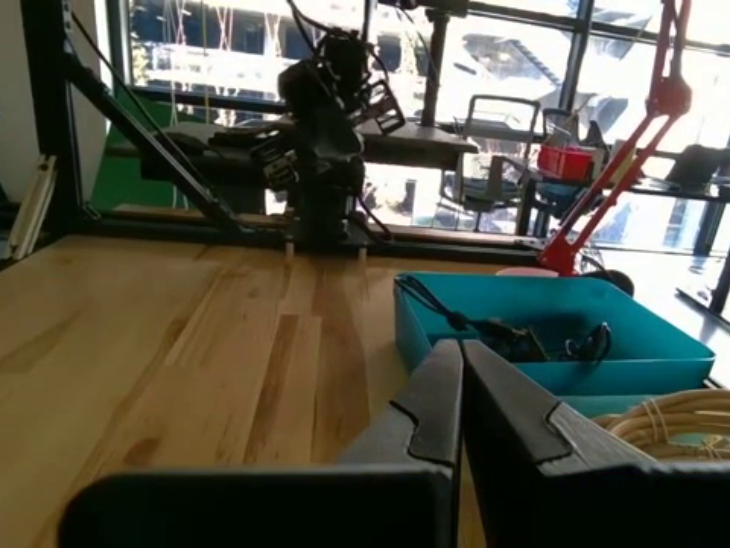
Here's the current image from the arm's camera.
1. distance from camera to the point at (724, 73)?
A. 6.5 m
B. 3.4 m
B.
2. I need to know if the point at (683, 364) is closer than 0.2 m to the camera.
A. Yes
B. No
B.
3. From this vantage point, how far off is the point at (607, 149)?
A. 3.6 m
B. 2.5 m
B.
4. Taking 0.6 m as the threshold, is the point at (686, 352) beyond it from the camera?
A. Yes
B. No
B.
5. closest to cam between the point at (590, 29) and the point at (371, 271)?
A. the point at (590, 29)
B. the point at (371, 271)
B.
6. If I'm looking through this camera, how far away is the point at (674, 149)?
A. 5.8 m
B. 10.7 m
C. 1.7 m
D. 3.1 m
D.
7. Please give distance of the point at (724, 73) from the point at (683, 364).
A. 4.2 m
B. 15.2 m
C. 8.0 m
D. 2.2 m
A.
